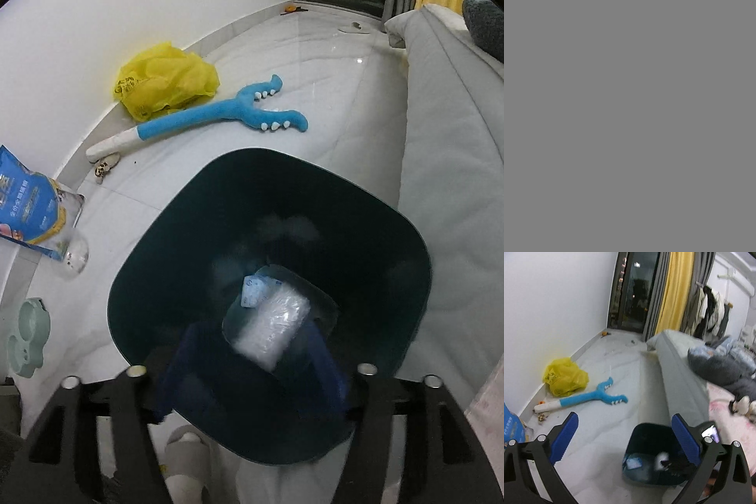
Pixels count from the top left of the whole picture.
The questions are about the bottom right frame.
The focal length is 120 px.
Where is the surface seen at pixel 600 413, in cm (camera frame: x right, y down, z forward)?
(-18.8, 23.0, 72.9)

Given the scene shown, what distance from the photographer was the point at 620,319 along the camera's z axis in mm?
2156

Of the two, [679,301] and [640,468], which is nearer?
[640,468]

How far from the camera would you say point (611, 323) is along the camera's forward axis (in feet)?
7.34

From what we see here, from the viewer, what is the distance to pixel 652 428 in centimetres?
41.5

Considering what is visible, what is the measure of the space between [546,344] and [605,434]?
70.6cm

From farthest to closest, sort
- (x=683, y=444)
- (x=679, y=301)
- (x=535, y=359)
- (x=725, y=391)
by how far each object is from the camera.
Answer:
(x=679, y=301) > (x=535, y=359) > (x=725, y=391) > (x=683, y=444)

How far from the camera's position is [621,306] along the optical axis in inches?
78.61

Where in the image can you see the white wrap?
(661, 459)

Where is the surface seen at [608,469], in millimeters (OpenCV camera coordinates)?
(-98, 449, 453)

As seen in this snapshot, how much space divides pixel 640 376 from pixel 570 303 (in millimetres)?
943

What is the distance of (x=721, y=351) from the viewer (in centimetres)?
57.1

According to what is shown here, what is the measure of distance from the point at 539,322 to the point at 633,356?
1.15m

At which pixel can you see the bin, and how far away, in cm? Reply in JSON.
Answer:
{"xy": [650, 438], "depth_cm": 45.2}

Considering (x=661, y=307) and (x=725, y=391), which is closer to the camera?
(x=725, y=391)

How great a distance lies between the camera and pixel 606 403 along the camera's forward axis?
0.81m

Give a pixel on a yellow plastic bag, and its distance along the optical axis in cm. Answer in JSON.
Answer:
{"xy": [565, 377], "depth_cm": 72.9}

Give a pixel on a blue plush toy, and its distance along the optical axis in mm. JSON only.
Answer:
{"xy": [593, 395], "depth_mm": 783}

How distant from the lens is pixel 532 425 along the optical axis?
0.52m

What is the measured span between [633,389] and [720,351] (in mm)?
718

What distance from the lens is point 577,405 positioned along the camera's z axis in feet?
2.42
